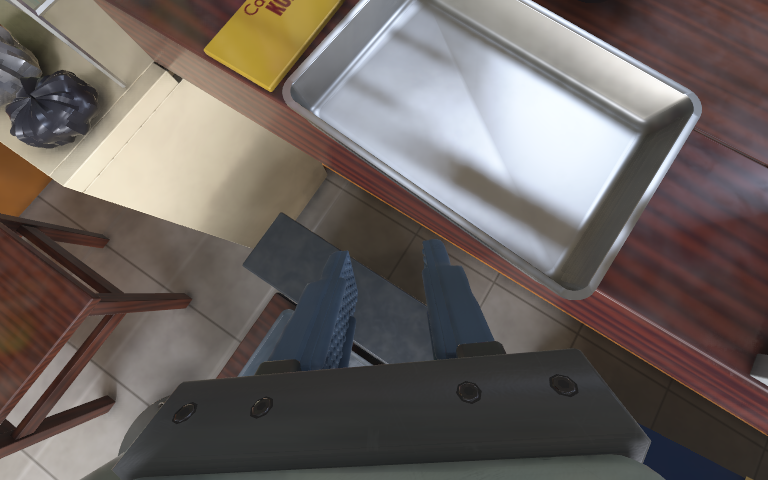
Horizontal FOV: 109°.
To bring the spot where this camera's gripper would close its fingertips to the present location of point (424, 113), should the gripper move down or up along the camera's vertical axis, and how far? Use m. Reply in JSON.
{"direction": "up", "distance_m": 0.159}

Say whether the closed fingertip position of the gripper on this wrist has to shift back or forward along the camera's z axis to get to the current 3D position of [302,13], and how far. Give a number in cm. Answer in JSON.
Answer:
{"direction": "forward", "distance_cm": 18.6}

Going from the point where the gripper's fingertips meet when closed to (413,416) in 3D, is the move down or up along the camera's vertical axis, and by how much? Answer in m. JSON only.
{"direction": "down", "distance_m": 0.018}

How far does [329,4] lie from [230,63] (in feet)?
0.460

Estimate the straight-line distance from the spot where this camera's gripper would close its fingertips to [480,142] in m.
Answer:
0.226

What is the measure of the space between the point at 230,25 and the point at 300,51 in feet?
0.306

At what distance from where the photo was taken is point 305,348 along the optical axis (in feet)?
0.286

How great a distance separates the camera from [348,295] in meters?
0.135

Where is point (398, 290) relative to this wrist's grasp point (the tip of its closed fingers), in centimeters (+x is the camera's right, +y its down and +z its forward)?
(3.1, 10.2, 49.6)

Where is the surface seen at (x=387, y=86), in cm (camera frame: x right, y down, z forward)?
(0.4, -17.8, 32.4)

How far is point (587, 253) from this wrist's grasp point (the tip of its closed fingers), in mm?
221

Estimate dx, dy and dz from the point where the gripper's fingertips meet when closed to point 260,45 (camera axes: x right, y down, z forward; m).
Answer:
(-0.149, -0.246, 0.178)

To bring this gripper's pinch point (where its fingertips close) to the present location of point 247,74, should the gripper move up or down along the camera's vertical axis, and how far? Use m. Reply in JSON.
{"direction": "up", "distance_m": 0.208}

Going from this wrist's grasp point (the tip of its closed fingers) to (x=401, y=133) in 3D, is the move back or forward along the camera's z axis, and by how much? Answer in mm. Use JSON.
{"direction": "forward", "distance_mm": 160}

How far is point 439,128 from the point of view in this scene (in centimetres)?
31.3

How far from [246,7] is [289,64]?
0.323ft

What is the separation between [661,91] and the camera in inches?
11.09

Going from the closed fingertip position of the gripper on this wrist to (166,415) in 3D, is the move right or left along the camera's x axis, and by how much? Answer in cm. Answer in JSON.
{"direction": "left", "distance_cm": 5.0}

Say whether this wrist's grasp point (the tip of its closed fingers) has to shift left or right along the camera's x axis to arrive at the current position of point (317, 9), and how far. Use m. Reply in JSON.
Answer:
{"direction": "left", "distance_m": 0.084}

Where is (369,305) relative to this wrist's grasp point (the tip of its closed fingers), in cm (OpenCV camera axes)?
(-3.6, 13.6, 49.0)
